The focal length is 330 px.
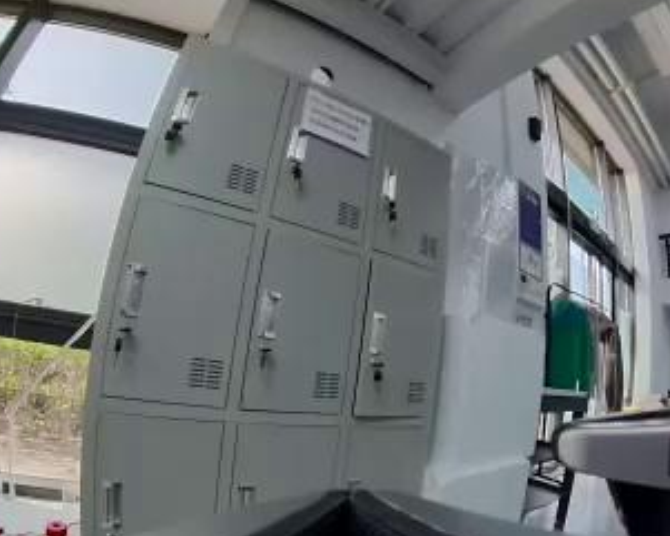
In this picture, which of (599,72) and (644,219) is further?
(644,219)

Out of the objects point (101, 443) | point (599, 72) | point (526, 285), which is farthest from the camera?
point (599, 72)

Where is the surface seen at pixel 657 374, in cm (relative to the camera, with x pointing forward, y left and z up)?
(385.9, -515.8, -147.5)

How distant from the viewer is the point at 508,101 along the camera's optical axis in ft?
8.12

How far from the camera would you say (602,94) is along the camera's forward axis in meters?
3.96

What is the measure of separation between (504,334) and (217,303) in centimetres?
92.5

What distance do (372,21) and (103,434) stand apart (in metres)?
2.10

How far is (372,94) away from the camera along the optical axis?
1.70 m

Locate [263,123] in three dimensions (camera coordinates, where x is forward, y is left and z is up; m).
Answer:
(0.847, 0.181, 0.374)

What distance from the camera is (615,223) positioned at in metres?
4.42

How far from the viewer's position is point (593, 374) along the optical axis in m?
1.94

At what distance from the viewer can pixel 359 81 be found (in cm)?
168.2

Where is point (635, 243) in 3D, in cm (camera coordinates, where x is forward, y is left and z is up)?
(456.3, -503.3, 62.6)

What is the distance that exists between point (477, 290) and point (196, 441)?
105.1 centimetres

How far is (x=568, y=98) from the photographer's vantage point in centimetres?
413.5

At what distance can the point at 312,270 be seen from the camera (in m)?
0.83

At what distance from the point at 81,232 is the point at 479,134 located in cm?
230.9

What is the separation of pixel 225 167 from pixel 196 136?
10.2cm

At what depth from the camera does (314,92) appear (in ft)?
3.10

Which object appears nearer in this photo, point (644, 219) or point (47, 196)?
point (47, 196)

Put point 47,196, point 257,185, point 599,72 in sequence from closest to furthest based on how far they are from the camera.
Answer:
point 257,185 < point 47,196 < point 599,72

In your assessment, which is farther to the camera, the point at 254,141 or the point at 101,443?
the point at 254,141

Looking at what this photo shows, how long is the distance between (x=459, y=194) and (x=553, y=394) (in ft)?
3.46
